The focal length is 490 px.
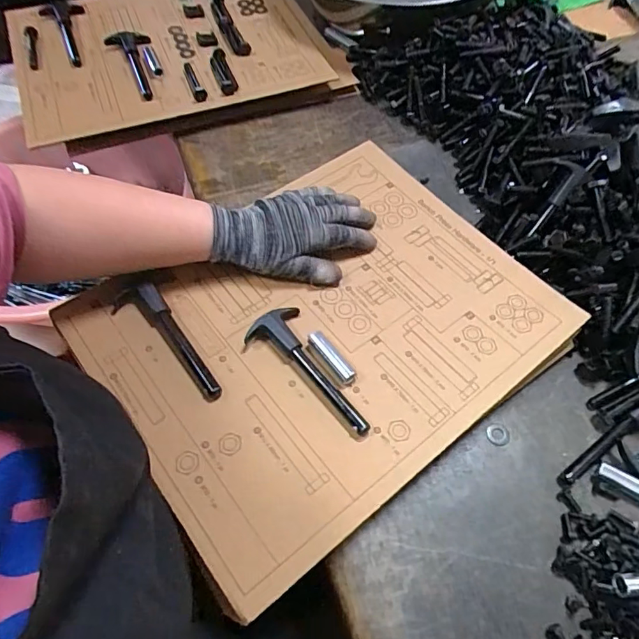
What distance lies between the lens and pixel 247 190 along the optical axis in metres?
0.57

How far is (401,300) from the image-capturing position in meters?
0.46

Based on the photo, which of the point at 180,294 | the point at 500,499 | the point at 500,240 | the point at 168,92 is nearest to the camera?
the point at 500,499

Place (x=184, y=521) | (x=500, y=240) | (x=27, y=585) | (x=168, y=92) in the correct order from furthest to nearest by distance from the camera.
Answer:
(x=168, y=92)
(x=500, y=240)
(x=184, y=521)
(x=27, y=585)

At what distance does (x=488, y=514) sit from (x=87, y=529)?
312 millimetres

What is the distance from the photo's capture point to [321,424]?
38.9 cm

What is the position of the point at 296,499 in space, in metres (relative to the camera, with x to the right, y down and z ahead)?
(-0.017, 0.132, 0.360)

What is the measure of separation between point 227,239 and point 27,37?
0.49 metres

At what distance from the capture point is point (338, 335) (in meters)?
0.43

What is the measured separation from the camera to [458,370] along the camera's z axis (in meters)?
0.42

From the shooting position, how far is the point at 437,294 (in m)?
0.46

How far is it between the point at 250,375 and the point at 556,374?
29.2 cm

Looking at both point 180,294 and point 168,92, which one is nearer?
point 180,294

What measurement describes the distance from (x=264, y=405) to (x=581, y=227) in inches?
13.72

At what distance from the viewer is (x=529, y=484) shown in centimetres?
41.5

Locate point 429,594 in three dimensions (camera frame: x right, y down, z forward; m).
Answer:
(0.082, 0.206, 0.368)

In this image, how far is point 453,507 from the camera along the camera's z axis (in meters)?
0.40

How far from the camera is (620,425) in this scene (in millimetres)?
436

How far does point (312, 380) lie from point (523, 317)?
7.99 inches

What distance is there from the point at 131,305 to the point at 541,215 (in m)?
0.41

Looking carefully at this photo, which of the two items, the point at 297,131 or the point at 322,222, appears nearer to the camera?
the point at 322,222

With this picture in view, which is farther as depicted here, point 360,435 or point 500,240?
point 500,240

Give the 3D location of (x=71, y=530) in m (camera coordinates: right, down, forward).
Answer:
(-0.097, 0.083, 0.192)
